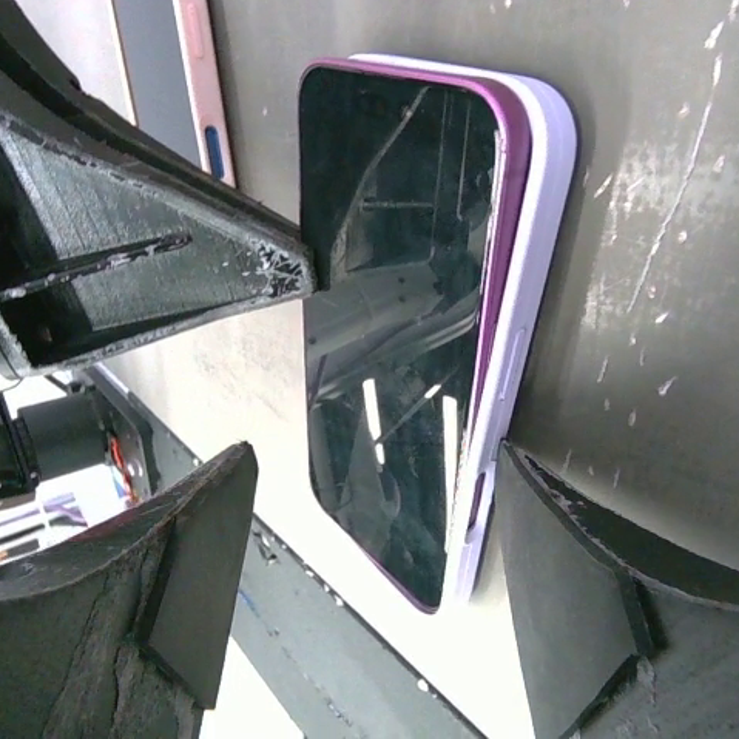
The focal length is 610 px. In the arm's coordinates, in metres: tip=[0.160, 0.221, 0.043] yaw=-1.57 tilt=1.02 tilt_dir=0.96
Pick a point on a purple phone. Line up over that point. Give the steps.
Purple phone: at (414, 156)
Going straight down, the gripper lands at: (418, 440)
Offset right in the image ~ 0.001 m
Offset up in the image ~ 0.070 m
Image right, in the arm's axes = (cos(yaw), sin(yaw)) = (cos(-1.57), sin(-1.57)) = (0.001, -1.000)
Image up, in the arm's axes = (-sin(yaw), cos(yaw)) = (1.000, 0.001)
Move = offset right * image right + offset up * image up = 0.001 * (0.001, -1.000) + 0.070 * (1.000, 0.001) = (0.070, -0.001) m
New position = tip + move = (0.160, 0.221) + (0.070, -0.001) = (0.230, 0.220) m
Length of the move = sqrt(0.070**2 + (-0.001)**2) = 0.070 m
Already lined up (within 0.02 m)? 0.070 >= 0.02, so no
